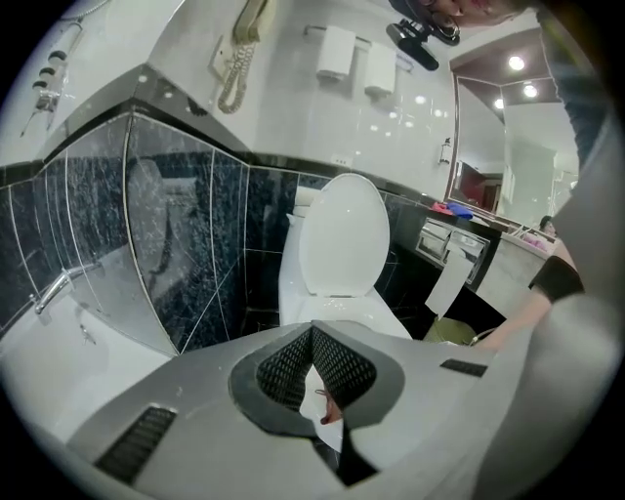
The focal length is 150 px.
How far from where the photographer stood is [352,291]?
1.777 ft

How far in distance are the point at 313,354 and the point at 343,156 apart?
0.74m

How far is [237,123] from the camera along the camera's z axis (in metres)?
0.35

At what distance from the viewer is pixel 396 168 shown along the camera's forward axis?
2.165 ft

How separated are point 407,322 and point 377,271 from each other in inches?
33.22

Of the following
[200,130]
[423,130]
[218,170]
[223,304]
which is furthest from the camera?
[423,130]

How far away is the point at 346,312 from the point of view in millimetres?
475

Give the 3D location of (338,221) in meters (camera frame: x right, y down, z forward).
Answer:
(0.097, -0.095, 0.503)

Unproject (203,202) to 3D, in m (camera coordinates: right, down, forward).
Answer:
(-0.245, -0.106, 0.288)

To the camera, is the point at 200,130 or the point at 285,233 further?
the point at 285,233

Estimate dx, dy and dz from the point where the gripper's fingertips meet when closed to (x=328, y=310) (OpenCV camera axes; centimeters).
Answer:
(5.2, 15.0, 35.4)

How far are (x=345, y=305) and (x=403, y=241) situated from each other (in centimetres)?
51.3

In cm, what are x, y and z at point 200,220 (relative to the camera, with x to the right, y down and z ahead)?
(-24.9, -6.4, 28.8)

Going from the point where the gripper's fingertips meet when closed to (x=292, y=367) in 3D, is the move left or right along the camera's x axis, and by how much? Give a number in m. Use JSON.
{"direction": "left", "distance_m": 0.019}

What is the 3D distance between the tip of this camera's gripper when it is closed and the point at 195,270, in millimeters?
323

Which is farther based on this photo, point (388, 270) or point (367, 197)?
point (388, 270)

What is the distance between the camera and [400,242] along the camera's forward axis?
751 mm

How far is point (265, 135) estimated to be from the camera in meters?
0.54

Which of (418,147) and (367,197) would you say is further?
(418,147)

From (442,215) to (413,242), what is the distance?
0.662 feet

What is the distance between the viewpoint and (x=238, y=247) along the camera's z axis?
625 mm

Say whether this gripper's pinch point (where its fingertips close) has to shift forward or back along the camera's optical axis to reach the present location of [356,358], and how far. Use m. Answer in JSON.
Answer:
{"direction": "back", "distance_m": 0.047}

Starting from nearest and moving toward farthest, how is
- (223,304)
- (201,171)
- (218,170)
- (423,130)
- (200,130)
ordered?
(200,130), (201,171), (218,170), (223,304), (423,130)

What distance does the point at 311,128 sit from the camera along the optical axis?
0.55 meters

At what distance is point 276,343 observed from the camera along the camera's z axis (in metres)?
0.08

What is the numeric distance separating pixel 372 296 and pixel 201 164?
690mm

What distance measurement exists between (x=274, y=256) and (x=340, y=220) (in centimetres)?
42.0
